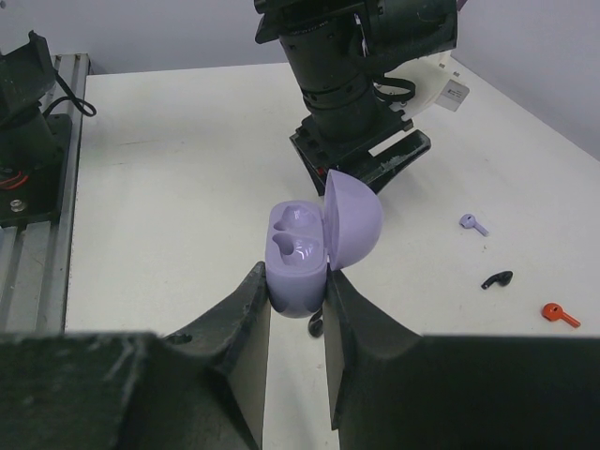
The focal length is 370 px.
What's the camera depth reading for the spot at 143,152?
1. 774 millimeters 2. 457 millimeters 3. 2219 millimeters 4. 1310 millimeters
2. 457 millimeters
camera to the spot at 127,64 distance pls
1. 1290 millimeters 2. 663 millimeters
2. 663 millimeters
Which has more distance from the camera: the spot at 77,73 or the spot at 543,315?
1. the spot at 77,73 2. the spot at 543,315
1. the spot at 77,73
